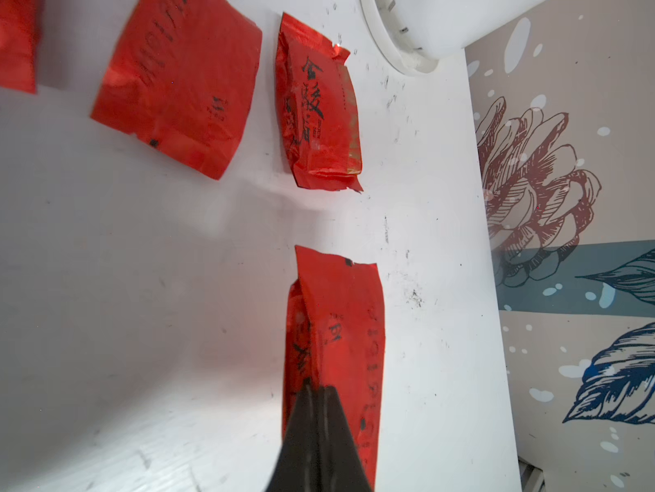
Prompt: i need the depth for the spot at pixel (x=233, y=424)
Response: Roughly 5.4 in.

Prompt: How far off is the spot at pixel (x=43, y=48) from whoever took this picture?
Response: Maybe 4.0 in.

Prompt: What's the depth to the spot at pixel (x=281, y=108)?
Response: Roughly 6.6 in from the viewpoint.

